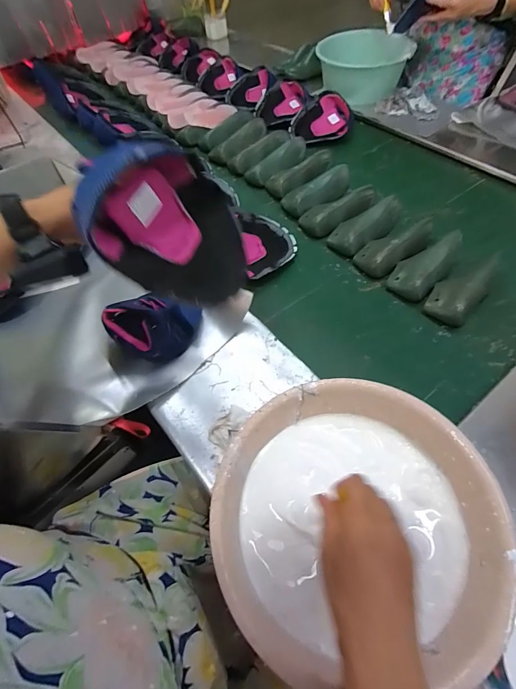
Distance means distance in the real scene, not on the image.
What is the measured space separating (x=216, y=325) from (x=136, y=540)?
373 millimetres

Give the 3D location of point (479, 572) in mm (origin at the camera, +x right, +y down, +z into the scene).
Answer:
(232, 239, 365)

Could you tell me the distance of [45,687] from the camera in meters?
0.190

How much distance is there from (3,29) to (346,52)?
4.510ft

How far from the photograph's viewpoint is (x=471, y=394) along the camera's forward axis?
0.596 m

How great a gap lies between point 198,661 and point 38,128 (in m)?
1.579

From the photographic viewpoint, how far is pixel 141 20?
172.0cm

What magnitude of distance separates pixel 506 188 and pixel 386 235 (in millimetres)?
395

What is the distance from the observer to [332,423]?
1.580 feet

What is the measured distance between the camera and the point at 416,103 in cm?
114.8

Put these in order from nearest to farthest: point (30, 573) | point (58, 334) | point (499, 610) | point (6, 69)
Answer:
point (30, 573), point (499, 610), point (58, 334), point (6, 69)

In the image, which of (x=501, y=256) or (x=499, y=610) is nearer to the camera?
(x=499, y=610)

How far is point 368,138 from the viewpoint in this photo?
108.5cm

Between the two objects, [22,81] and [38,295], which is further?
[22,81]

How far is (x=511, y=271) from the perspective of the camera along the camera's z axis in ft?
2.498

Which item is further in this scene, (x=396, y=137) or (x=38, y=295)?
(x=396, y=137)

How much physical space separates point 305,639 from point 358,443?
8.70 inches

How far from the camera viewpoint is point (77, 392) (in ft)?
1.877

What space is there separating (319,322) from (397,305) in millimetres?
171

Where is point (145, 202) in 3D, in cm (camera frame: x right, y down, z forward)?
(-11.5, -14.5, 35.3)

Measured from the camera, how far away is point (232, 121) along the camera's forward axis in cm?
110.3

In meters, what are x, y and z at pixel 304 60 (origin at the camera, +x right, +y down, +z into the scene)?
(0.172, -1.050, 1.282)

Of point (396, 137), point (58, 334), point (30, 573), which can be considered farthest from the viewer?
point (396, 137)
